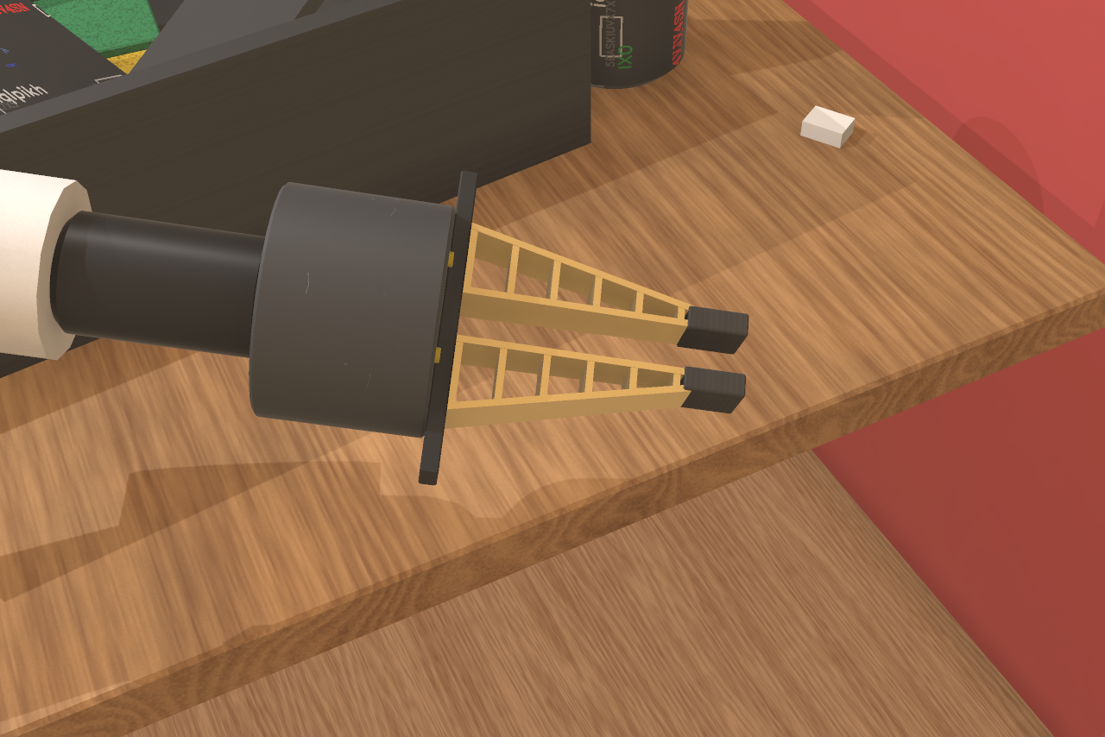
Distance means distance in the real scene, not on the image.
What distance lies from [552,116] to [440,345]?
29.2 cm

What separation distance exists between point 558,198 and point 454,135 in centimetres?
6.4

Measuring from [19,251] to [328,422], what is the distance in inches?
4.21

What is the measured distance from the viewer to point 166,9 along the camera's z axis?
818mm

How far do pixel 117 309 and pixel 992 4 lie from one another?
70.8 cm

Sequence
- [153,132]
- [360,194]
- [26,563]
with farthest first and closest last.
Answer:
[153,132] → [26,563] → [360,194]

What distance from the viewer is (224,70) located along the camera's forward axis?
1.852 feet

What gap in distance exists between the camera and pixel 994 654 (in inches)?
46.93

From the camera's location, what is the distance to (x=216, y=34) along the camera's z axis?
670mm

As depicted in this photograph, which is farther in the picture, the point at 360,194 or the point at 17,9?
the point at 17,9

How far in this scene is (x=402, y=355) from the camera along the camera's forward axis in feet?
1.31

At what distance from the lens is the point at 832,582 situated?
4.152 ft

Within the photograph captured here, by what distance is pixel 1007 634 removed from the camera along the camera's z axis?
45.73 inches

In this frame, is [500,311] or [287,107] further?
[287,107]

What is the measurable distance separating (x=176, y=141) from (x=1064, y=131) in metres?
0.60

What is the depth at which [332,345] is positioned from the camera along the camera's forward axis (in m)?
0.40

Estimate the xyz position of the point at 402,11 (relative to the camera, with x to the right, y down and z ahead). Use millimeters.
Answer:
(-68, -163, 596)

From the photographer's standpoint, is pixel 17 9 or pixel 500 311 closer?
pixel 500 311

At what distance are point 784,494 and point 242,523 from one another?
88.8 centimetres

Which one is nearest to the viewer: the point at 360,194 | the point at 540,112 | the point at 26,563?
the point at 360,194

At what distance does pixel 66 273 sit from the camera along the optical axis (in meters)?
0.41

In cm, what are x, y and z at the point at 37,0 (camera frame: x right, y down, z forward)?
(-31.3, -22.4, 79.6)

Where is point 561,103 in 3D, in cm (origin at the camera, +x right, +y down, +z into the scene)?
(0.5, -13.9, 68.5)
